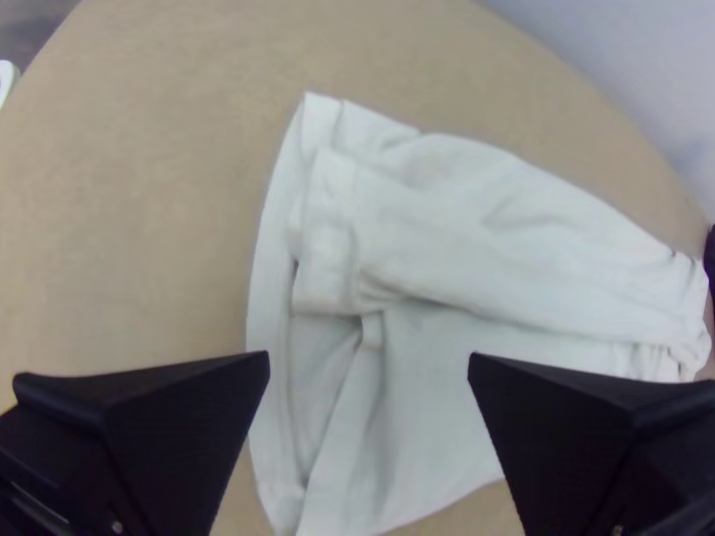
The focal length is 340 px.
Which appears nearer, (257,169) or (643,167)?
(257,169)

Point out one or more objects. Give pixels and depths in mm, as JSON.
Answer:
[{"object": "cloth", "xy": [511, 237], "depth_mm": 223}]

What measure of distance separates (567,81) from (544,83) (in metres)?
0.06

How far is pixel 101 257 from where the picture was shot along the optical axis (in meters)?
0.15

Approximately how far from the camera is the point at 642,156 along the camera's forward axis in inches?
13.63

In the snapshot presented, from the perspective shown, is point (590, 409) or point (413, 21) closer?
point (590, 409)

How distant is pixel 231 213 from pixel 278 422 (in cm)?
11.2

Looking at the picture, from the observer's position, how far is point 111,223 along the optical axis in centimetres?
15.0

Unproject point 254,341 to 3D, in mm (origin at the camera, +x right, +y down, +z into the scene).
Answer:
(-52, 37, 165)

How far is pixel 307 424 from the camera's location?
16.5 cm

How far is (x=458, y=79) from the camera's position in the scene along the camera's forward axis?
0.788 ft

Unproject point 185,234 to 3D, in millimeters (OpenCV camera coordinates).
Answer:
(-90, -18, 163)

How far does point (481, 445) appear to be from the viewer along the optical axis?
192 millimetres

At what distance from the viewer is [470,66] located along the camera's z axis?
0.25 m

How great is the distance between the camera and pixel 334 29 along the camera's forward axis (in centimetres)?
21.3

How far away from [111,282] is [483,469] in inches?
9.90

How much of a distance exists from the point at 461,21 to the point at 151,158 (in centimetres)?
29.9
